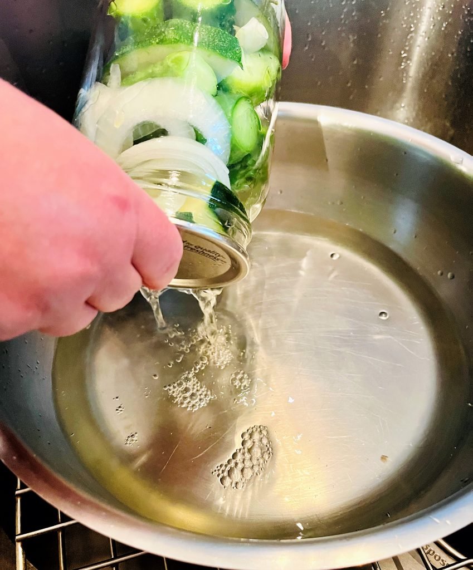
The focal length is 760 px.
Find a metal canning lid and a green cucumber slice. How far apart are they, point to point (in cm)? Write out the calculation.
Metal canning lid: pixel (209, 259), depth: about 43.7 cm
Green cucumber slice: pixel (178, 42), depth: about 38.2 cm
Gap across the image: about 10.8 cm
Depth gap = 43.7 - 38.2 = 5.5 cm
Straight-line distance = sqrt(gap across the image^2 + depth gap^2) = sqrt(10.8^2 + 5.5^2) = 12.1 cm
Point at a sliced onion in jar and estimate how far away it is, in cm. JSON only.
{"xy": [165, 114], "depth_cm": 37.0}
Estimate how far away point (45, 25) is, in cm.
49.4
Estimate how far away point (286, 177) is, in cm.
58.7
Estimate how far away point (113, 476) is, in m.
0.442
